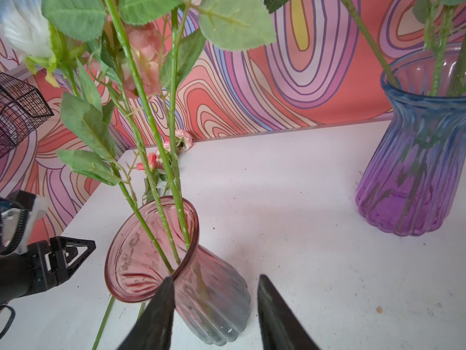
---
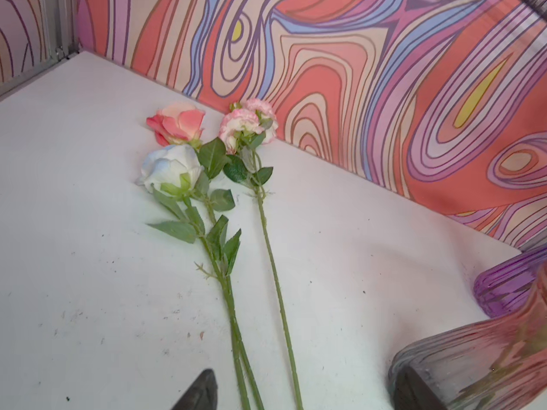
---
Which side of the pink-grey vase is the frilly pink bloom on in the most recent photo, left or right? left
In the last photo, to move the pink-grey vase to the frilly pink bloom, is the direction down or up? up
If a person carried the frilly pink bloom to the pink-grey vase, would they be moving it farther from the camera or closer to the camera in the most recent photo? closer
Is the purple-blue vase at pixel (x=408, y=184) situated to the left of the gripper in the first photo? no
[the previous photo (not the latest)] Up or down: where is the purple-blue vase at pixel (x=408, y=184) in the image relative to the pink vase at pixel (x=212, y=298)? up
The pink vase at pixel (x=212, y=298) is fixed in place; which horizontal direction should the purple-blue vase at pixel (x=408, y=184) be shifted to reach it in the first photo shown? left
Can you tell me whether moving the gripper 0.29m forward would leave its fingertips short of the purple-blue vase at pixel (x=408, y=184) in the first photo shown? no
